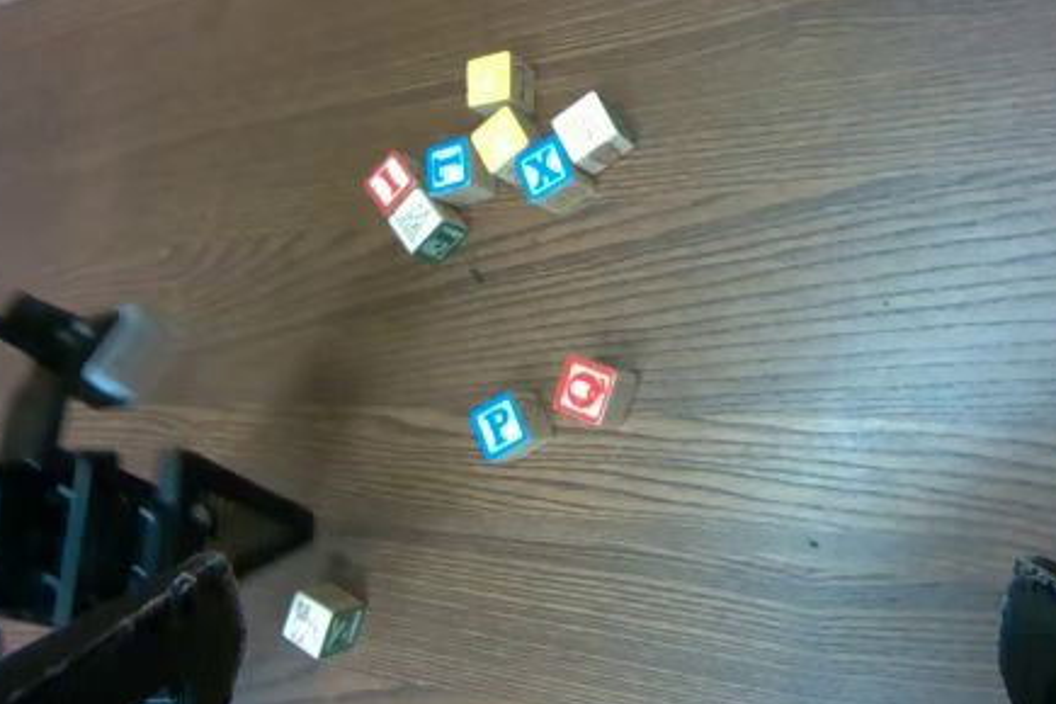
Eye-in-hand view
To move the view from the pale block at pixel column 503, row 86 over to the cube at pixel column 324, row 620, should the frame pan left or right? left
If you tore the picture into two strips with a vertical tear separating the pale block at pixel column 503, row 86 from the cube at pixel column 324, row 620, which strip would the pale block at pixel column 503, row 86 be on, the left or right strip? right
